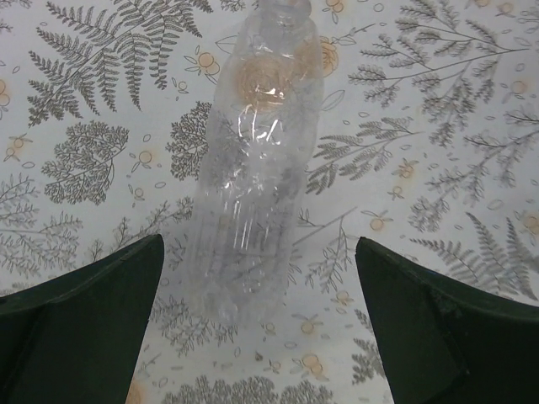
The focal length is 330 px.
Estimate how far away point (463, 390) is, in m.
0.073
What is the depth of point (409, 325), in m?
0.097
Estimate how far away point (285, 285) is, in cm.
23.5
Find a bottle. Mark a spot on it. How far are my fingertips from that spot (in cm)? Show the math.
Where the fingertips would meet: pixel (259, 245), depth ≈ 14.9 cm
Bottle: pixel (263, 121), depth ≈ 23.1 cm
Ahead = object depth − fingertip depth = 23.1 − 14.9 = 8.2 cm
Right of the fingertips ≈ 0.2 cm
Down from the fingertips ≈ -7.6 cm
Distance = √(ahead² + right² + down²) = √(8.2² + 0.2² + (-7.6)²) = 11.2 cm
